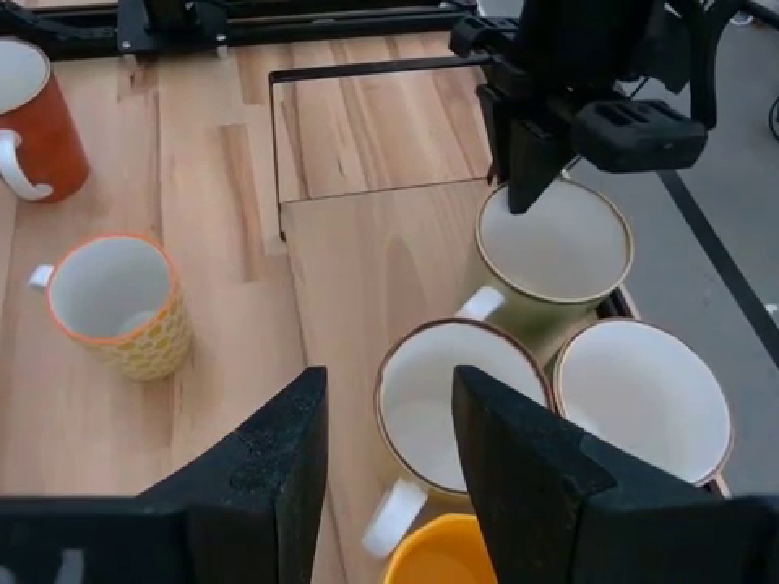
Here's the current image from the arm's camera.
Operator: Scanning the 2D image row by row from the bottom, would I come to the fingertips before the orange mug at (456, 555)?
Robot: No
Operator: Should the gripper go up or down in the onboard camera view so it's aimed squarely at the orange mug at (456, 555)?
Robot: Down
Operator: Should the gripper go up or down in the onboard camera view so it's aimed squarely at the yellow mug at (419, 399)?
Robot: Down
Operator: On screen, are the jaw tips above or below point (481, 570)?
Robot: Above
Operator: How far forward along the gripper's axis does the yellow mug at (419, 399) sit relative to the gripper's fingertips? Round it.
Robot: 14 centimetres
